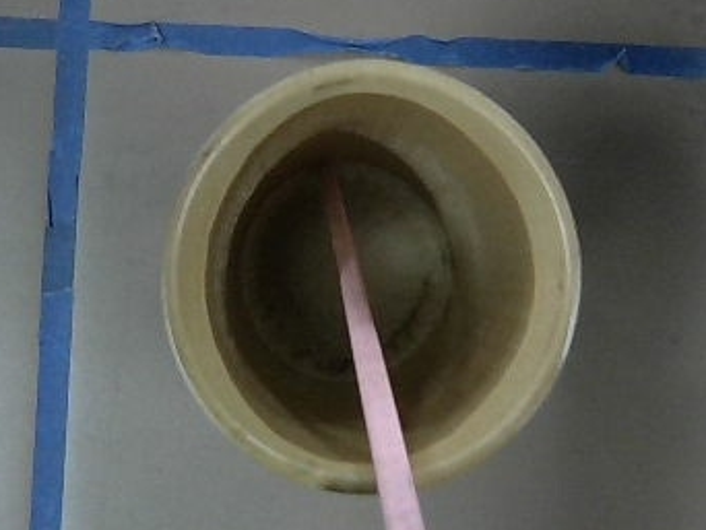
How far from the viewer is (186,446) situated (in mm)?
309

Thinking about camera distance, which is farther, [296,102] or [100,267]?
[100,267]

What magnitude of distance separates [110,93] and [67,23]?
2.7cm

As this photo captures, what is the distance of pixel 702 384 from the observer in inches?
12.44

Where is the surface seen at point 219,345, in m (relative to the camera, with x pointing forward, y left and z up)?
(0.201, 0.028, -0.017)

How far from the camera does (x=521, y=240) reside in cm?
20.4

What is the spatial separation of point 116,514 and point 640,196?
0.199m

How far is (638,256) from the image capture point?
31.5cm

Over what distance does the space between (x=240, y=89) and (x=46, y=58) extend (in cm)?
6.4

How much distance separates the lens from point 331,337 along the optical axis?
0.987ft

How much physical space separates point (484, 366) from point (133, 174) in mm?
145

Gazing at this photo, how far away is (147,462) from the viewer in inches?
12.14

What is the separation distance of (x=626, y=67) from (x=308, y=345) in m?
0.139

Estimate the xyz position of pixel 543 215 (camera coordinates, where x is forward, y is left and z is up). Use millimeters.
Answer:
(190, -38, 10)

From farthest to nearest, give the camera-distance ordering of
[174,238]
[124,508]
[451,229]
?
[124,508], [451,229], [174,238]

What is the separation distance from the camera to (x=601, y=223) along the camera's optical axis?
0.314 metres

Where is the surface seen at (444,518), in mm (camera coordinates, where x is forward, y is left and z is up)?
(312, -30, -82)

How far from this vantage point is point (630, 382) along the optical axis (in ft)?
1.033

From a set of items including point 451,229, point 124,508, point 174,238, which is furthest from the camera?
point 124,508

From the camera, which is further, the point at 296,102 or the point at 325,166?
the point at 325,166

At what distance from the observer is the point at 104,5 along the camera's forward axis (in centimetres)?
30.7

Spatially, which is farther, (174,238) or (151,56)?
(151,56)

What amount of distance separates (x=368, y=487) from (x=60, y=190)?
0.558 feet
